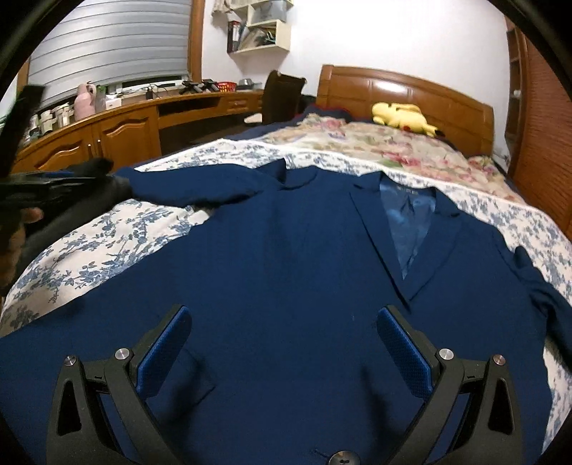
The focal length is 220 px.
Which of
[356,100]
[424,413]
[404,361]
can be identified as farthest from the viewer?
[356,100]

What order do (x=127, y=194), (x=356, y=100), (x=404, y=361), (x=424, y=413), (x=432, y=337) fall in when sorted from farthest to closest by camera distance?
1. (x=356, y=100)
2. (x=127, y=194)
3. (x=432, y=337)
4. (x=404, y=361)
5. (x=424, y=413)

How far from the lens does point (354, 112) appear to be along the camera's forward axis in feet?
4.90

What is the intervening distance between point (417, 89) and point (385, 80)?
27.0cm

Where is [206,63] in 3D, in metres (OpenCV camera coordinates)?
(-0.776, -1.780, 1.562)

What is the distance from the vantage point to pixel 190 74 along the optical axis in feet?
4.74

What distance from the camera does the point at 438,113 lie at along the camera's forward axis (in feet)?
3.92

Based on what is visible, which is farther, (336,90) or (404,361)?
(336,90)

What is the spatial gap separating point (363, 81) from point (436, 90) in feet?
2.02

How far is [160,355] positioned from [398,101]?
1925mm

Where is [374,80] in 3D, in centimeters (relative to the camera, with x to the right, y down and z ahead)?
(71.1, -130.9, 132.5)

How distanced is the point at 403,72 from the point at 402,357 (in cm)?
206.0

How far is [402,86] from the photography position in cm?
124.7

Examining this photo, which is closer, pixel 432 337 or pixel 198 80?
pixel 432 337

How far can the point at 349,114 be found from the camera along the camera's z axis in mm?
1430

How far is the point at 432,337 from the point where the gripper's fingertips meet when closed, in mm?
144

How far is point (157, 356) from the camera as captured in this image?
72mm

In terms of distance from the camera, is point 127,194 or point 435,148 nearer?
point 127,194

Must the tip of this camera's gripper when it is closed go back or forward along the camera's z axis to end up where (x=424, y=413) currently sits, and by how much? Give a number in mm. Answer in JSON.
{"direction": "back", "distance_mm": 89}

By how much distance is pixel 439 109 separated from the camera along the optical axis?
1.18 metres

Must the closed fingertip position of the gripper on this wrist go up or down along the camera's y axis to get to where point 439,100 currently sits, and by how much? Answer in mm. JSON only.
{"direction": "up", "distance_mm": 1151}

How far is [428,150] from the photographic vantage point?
1.02 meters

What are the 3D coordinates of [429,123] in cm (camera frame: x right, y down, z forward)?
(109.7, -92.7, 125.9)

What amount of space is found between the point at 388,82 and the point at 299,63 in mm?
842

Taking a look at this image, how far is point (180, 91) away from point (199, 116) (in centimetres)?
54.5

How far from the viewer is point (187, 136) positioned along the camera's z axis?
123.3 centimetres

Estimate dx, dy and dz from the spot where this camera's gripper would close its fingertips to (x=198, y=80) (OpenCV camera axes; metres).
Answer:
(-0.800, -1.539, 1.392)
